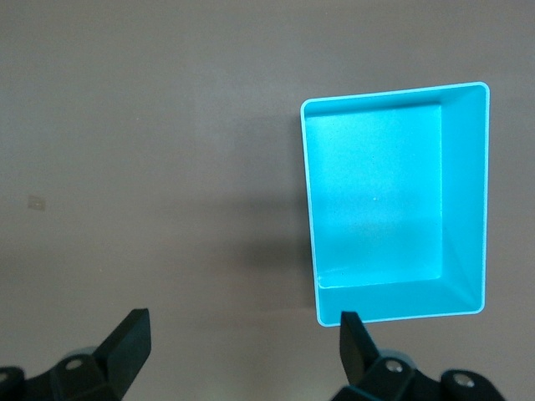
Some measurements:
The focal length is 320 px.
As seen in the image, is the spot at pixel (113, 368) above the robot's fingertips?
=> no
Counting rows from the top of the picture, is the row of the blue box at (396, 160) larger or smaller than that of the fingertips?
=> smaller
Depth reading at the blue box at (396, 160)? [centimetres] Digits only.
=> 52.2
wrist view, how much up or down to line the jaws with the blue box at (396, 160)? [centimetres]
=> up: 8.4
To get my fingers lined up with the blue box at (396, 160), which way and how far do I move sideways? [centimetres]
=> right: 22.0
